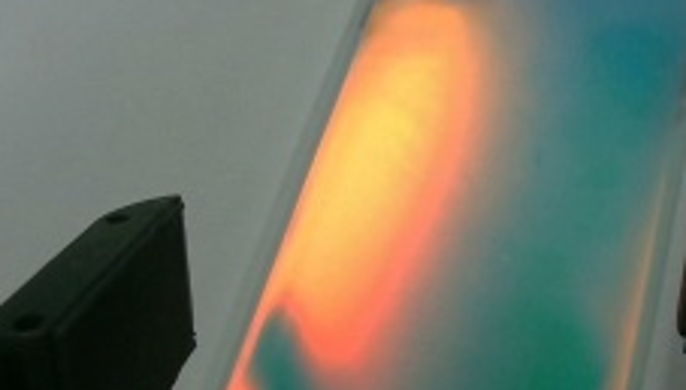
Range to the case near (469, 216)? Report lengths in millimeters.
about 143 mm
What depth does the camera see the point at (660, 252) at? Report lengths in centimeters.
about 13.4 cm
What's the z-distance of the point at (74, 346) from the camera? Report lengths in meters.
about 0.067 m
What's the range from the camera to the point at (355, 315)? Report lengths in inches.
about 5.5 in
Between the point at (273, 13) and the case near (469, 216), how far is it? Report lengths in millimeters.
about 73 mm
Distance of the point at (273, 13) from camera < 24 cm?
yes
